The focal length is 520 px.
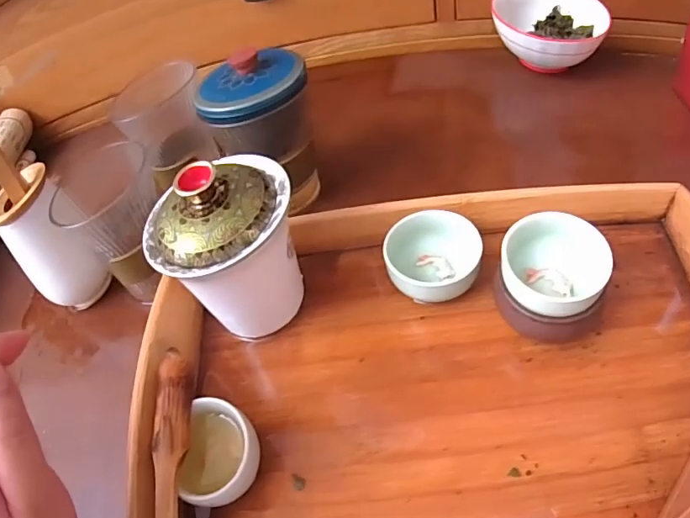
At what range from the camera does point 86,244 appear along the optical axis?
0.32m

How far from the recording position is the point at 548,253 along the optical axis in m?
0.27

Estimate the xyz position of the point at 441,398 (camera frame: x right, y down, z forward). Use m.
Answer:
(0.052, 0.076, 0.269)

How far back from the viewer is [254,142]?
0.35 meters

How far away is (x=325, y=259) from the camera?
0.35m

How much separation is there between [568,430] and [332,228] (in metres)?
0.19

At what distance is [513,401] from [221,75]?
0.901 feet

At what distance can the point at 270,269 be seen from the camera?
0.28 meters

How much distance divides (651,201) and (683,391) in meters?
0.14

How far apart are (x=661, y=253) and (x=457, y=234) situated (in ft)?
0.47

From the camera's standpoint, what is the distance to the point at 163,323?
299 mm

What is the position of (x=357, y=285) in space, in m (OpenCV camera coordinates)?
(0.008, 0.017, 0.333)

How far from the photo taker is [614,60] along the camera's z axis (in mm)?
470

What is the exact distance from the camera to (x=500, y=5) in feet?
1.46

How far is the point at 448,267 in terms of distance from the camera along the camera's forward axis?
0.32 meters

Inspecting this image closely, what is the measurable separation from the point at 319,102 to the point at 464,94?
13.7 cm

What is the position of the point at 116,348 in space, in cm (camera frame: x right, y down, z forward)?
(-17.1, 5.8, 35.1)

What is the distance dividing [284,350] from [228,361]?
0.04m
